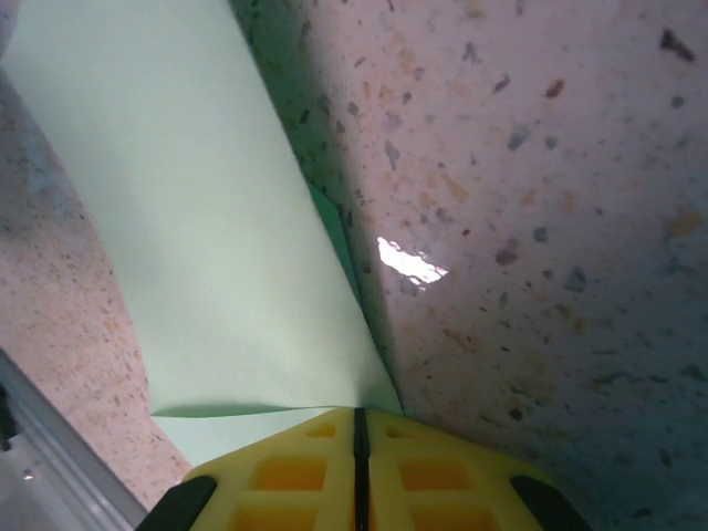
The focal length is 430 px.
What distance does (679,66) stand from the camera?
46mm

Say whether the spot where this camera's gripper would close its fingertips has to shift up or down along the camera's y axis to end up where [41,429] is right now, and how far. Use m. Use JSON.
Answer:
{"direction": "down", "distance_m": 0.070}

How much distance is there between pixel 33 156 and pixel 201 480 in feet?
0.463

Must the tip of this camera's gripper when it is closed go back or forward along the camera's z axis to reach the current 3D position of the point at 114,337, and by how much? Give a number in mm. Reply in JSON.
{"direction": "forward", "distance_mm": 66}

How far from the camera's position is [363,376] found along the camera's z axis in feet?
0.289

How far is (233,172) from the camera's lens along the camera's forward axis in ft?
0.297

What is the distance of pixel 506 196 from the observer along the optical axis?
0.061m

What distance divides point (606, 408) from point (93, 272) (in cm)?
15.7

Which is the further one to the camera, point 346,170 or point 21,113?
point 21,113

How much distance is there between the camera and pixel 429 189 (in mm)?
67

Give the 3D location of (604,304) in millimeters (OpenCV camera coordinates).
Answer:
(34, 5, 58)

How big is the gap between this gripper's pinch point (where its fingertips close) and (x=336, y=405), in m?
0.008

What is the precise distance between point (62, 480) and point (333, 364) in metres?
0.305

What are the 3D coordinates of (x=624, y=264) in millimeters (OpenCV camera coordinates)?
(34, -1, 55)

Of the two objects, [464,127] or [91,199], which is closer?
[464,127]

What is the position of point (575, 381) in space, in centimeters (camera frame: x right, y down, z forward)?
(3.3, 1.6, 6.4)

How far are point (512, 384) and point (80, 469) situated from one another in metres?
0.290

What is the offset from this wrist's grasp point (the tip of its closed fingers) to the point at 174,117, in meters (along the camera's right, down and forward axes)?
(-0.042, -0.069, 0.003)

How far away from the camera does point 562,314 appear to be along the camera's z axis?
62 millimetres

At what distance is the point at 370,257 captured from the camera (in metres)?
0.078

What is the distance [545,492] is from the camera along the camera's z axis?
0.190ft

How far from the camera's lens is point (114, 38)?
98mm

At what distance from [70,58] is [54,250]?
3.24 inches

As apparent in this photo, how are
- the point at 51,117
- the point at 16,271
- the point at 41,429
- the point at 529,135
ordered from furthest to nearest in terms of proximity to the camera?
the point at 41,429 > the point at 16,271 > the point at 51,117 > the point at 529,135

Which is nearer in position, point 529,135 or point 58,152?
point 529,135

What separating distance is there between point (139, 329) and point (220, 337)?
0.045m

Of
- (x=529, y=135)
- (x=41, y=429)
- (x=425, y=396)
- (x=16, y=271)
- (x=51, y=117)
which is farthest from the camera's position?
(x=41, y=429)
